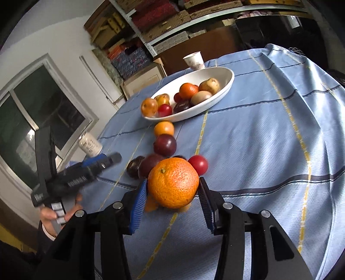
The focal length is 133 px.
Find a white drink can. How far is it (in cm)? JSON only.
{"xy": [90, 144], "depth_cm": 39.4}
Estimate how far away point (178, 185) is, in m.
0.101
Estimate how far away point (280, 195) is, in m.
0.095
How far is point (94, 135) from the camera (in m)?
1.305
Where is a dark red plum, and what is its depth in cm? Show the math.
Pixel: (165, 145)
Opposite edges: (155, 141), (176, 149)
Size in pixels = sqrt((176 - 155)^2 + (149 - 141)^2) = 22 px
True size: about 3.7 cm
Depth = focal length * true size / size in pixels = 133 * 3.7 / 22 = 22.4 cm
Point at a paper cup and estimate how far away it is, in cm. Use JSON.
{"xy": [194, 60], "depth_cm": 42.3}
